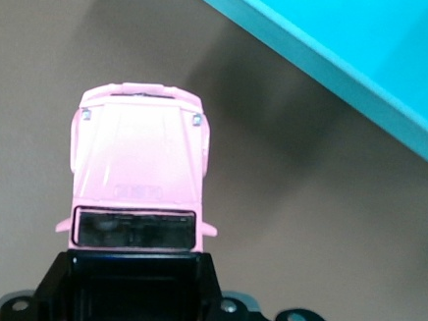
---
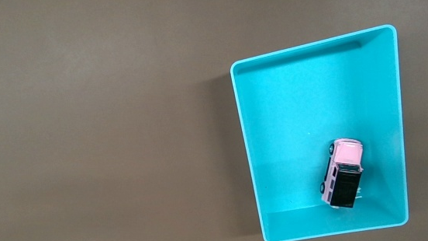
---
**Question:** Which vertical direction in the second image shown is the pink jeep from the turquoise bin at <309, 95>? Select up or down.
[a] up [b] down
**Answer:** [b] down

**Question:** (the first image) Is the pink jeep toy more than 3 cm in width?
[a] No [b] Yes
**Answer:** [b] Yes

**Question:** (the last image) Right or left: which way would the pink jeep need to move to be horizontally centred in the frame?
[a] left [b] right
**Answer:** [a] left

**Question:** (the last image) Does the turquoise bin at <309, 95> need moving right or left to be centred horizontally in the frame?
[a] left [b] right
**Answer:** [a] left

